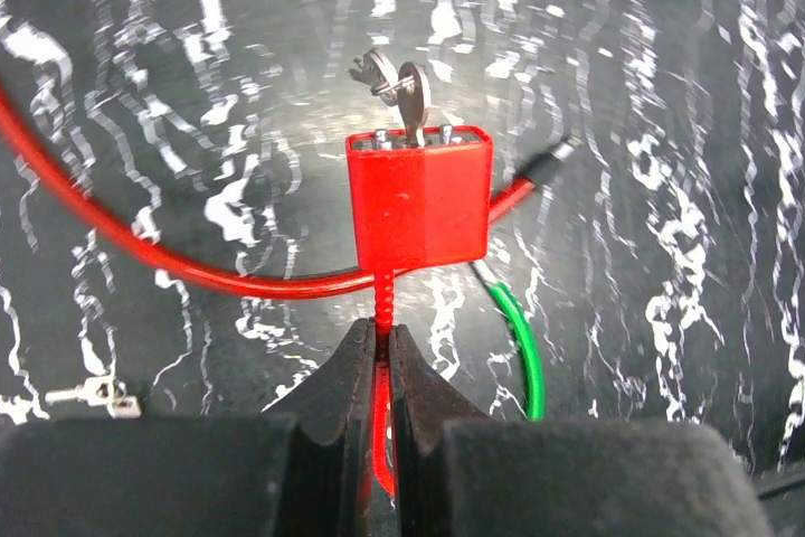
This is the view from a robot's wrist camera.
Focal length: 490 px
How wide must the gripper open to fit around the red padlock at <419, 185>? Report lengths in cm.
About 3.2 centimeters, judging by the image.

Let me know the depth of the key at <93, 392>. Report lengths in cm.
It's 31.5 centimeters away.

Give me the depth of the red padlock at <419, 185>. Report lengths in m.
0.109 meters, roughly.

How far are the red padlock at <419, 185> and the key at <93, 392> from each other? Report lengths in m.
Looks like 0.304 meters.

